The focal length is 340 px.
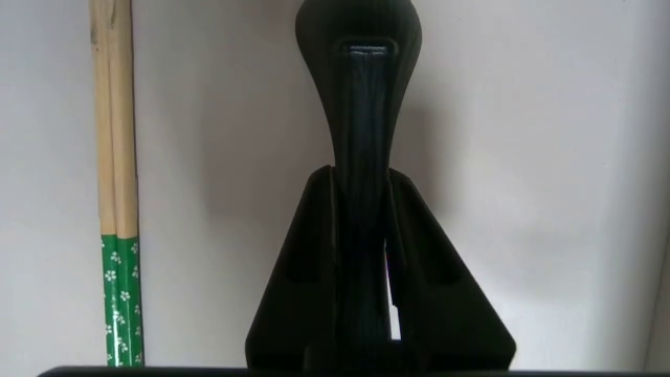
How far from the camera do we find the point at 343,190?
0.11 metres

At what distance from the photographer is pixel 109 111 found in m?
0.14

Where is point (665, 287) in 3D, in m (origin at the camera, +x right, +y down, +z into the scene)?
(0.153, 0.047, 0.157)

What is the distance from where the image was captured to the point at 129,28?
5.32 inches

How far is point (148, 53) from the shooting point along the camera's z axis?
137 mm

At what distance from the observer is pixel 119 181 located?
141 mm

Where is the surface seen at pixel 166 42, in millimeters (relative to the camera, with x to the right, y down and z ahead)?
(-66, -58, 136)

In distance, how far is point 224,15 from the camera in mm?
135

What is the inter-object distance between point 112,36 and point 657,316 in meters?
0.27

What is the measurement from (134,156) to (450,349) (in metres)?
0.14

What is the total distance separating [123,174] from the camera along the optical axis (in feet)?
0.46

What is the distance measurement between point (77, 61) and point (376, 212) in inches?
5.22

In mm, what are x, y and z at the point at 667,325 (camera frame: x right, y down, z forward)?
(153, 63, 155)

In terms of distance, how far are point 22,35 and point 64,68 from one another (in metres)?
0.02

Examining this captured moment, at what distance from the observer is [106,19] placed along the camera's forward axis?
0.13 metres

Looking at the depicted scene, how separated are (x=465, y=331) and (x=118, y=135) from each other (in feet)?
0.47

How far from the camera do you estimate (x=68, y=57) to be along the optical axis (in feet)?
0.45
